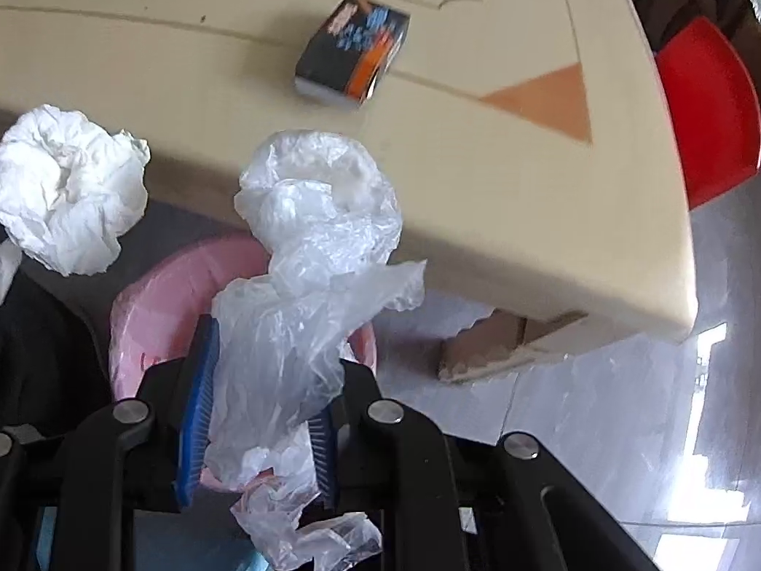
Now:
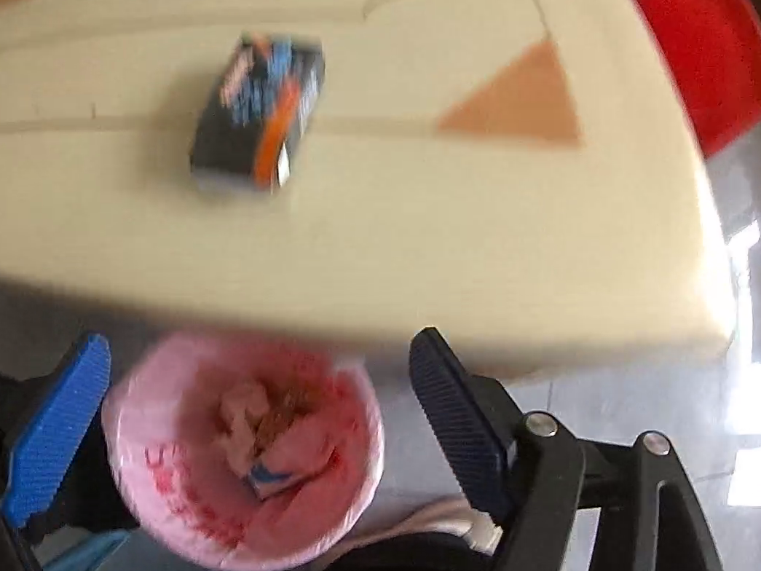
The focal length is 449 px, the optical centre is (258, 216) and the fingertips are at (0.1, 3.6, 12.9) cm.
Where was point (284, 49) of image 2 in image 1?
[382, 11]
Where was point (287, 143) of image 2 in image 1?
[377, 75]
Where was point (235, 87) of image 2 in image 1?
[341, 25]
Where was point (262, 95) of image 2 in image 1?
[362, 36]
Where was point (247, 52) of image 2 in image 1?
[351, 5]
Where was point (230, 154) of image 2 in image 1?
[330, 72]
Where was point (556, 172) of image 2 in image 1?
[567, 155]
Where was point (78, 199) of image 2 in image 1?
[183, 80]
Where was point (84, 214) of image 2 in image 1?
[188, 92]
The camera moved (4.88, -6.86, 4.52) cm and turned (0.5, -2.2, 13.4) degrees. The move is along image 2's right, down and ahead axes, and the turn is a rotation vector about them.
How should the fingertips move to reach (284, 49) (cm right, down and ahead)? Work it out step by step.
Match in image 1: (382, 11)
Lens distortion: too large to triangulate
Depth ≈ 24.8 cm
Right of the camera ≈ 1.5 cm
Down from the camera ≈ -9.7 cm
From the fingertips = (right, down, depth) - fingertips = (1.5, -9.7, 24.8) - (0.1, 3.6, 12.9) = (1.4, -13.3, 11.9) cm
Would the fingertips close on that exact spot? no
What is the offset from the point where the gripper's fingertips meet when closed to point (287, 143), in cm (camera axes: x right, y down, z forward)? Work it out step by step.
Match in image 1: (377, 75)
Lens distortion: too large to triangulate
Depth ≈ 22.6 cm
Right of the camera = (x - centre x) × depth / focal length = (287 - 258) × 22.6 / 449 = 1.5 cm
Down from the camera = (y - centre y) × depth / focal length = (143 - 216) × 22.6 / 449 = -3.7 cm
From the fingertips = (right, down, depth) - fingertips = (1.5, -3.7, 22.6) - (0.1, 3.6, 12.9) = (1.4, -7.3, 9.7) cm
Would the fingertips close on that exact spot? no
